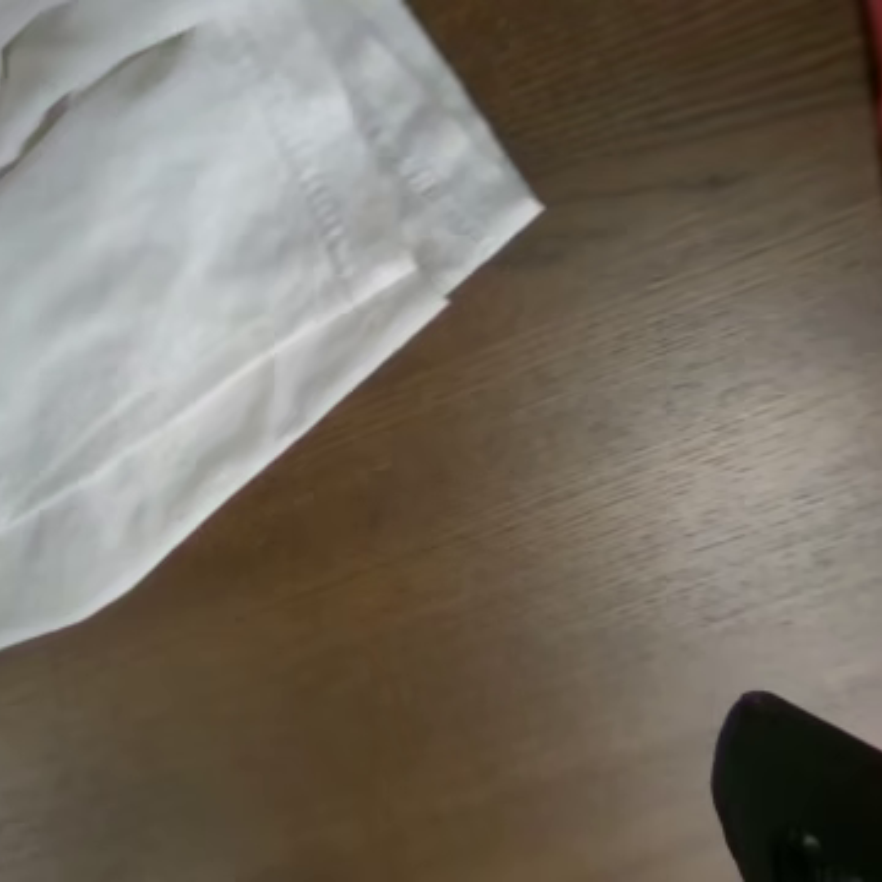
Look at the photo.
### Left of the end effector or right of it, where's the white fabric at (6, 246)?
I'd say left.

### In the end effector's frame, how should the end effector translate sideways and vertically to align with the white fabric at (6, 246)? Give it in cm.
It's 9.2 cm left and 3.0 cm up.

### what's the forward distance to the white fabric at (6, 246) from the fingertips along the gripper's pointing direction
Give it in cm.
The white fabric at (6, 246) is 14.3 cm ahead.

